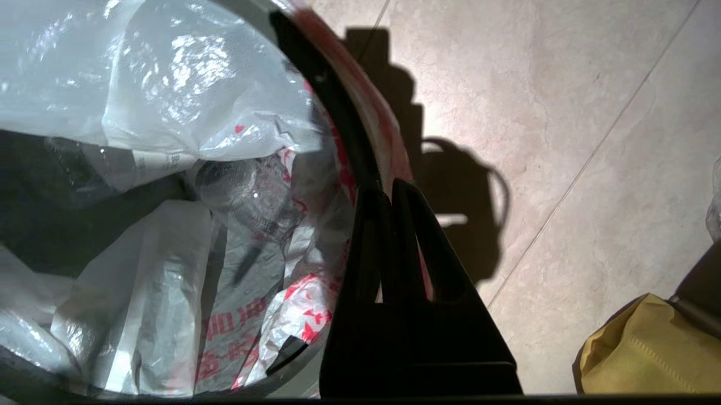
camera range to the surface at (515, 24) (metres):
0.393
the surface at (592, 220) camera distance (metres):
0.459
the surface at (621, 58) range from camera (metres):
0.402
the surface at (555, 273) camera distance (metres):
0.481
